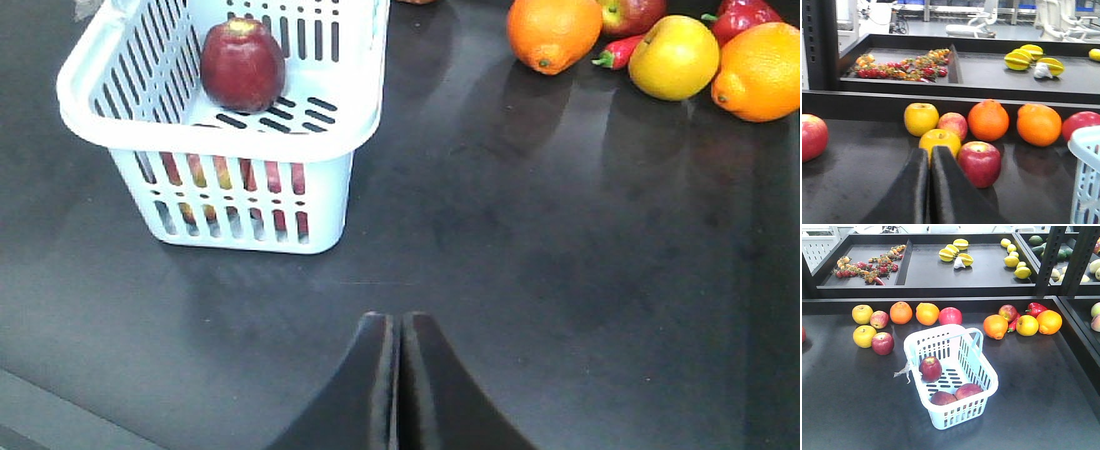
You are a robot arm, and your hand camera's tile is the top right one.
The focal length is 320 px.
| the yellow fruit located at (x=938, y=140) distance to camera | 0.621 m. |
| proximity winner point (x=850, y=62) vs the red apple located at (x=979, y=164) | The red apple located at (x=979, y=164). |
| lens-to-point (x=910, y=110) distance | 0.746 m. |
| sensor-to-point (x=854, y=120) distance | 0.823 m. |
